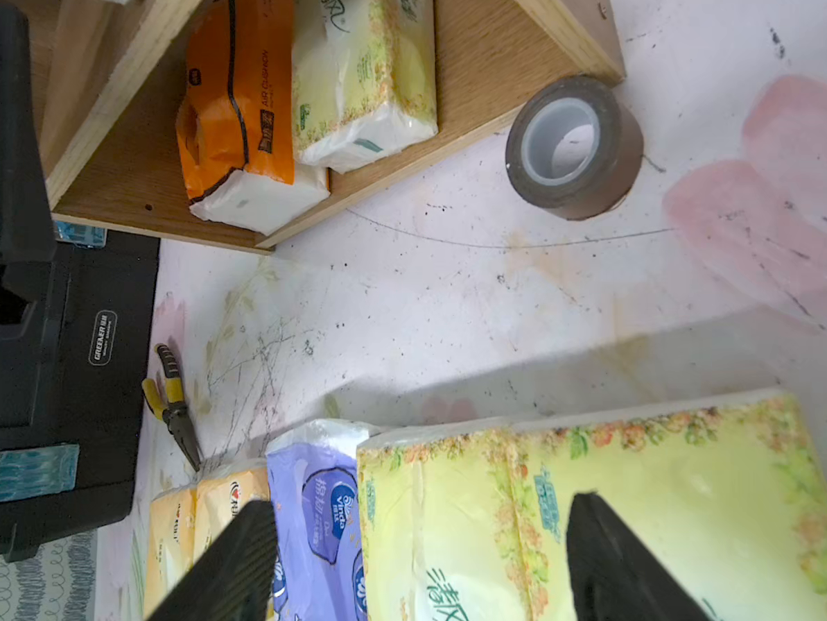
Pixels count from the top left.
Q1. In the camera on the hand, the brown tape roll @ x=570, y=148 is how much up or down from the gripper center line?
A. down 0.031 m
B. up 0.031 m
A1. B. up 0.031 m

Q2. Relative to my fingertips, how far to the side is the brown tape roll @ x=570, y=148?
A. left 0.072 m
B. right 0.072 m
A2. B. right 0.072 m

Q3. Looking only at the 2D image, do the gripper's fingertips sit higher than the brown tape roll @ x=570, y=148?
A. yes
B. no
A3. B. no

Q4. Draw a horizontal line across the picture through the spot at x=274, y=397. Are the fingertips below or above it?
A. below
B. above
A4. A. below

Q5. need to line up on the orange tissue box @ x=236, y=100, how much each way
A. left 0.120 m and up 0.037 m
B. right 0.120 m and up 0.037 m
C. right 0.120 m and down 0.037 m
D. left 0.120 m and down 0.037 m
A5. A. left 0.120 m and up 0.037 m

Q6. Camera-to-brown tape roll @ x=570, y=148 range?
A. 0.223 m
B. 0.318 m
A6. A. 0.223 m

